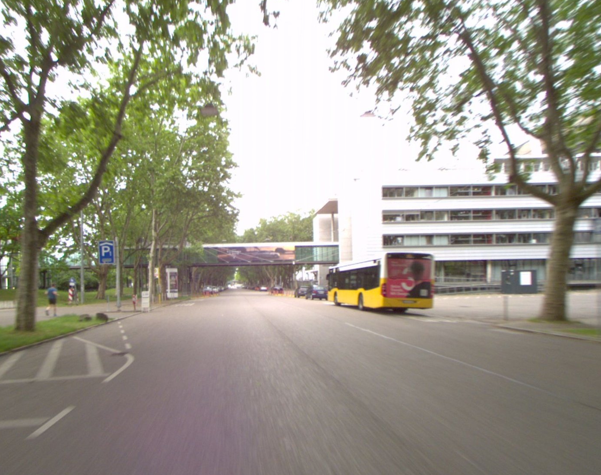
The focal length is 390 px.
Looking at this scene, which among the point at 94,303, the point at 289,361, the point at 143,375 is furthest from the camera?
the point at 94,303

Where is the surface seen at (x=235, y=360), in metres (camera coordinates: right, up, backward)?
(-1.47, -2.73, -8.37)

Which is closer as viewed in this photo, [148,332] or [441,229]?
[148,332]

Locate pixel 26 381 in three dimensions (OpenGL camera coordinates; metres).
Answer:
(-5.48, -2.84, -6.74)

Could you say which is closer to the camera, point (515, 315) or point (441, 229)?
point (515, 315)

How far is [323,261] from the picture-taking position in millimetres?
62342

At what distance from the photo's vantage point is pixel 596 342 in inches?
465

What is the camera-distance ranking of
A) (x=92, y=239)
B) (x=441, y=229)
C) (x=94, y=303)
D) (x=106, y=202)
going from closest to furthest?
1. (x=94, y=303)
2. (x=106, y=202)
3. (x=92, y=239)
4. (x=441, y=229)

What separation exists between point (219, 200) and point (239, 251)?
83.8 feet

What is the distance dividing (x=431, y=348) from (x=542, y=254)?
163ft

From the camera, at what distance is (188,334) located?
41.2 feet

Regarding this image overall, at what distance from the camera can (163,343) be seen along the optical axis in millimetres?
10731

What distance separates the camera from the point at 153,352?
9.34m

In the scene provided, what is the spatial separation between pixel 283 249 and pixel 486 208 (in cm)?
2687

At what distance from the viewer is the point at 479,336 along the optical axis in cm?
1322

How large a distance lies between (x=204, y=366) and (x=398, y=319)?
1300 centimetres

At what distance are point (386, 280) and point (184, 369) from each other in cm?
1378

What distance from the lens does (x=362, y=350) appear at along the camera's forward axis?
9705 millimetres

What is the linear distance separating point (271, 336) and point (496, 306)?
67.3 ft

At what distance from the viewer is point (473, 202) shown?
5276 centimetres

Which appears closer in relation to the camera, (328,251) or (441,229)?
(441,229)

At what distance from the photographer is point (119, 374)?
7.12 meters

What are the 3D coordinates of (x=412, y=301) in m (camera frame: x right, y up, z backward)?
(5.11, -3.11, -19.67)
